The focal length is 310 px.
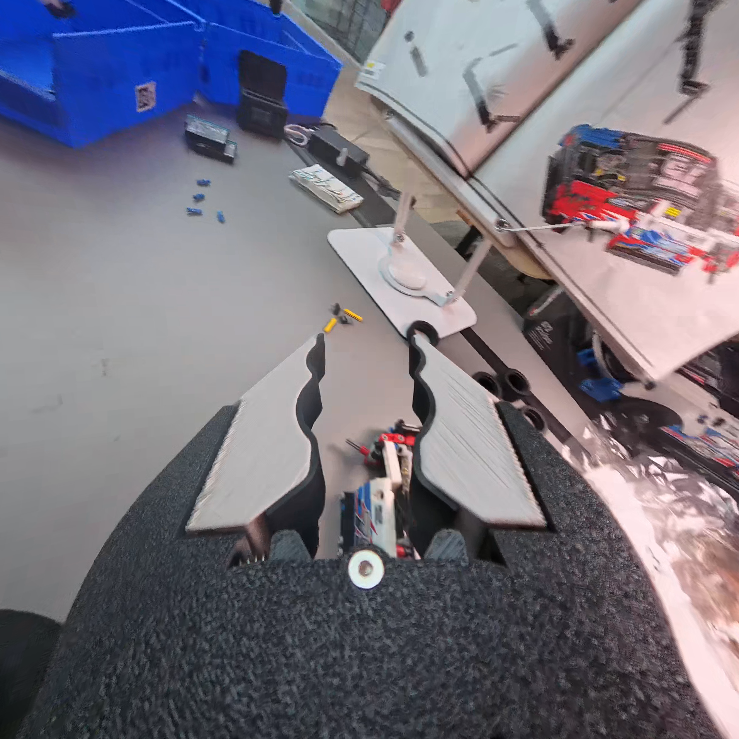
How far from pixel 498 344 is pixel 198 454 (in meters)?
0.474

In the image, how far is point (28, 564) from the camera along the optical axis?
172 millimetres

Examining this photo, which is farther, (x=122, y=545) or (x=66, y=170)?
(x=66, y=170)

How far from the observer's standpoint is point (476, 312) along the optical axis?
1.657ft

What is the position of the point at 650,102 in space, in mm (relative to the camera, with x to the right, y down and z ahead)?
(210, -200, 231)

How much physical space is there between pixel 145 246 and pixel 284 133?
1.283ft

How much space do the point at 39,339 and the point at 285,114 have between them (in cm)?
52.3

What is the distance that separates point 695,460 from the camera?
0.373 m

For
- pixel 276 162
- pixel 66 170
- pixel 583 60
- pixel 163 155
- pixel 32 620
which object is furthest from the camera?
pixel 276 162

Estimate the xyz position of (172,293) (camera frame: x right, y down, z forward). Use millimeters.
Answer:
(-191, -74, 302)

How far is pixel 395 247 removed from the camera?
1.650ft

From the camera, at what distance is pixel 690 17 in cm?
21.6

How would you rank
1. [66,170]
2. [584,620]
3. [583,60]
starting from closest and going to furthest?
[584,620] < [583,60] < [66,170]

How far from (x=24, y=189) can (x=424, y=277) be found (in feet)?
1.485

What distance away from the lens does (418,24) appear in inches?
12.99

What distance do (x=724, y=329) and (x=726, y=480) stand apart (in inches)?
8.90

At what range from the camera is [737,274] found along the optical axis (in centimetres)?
23.9

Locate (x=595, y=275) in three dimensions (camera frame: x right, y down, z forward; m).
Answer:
(0.195, -0.082, 0.268)

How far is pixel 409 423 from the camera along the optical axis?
1.080ft

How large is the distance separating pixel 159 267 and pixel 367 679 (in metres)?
0.372

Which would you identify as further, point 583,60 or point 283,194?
point 283,194

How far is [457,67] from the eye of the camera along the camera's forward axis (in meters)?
0.296

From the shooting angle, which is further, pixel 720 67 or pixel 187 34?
pixel 187 34
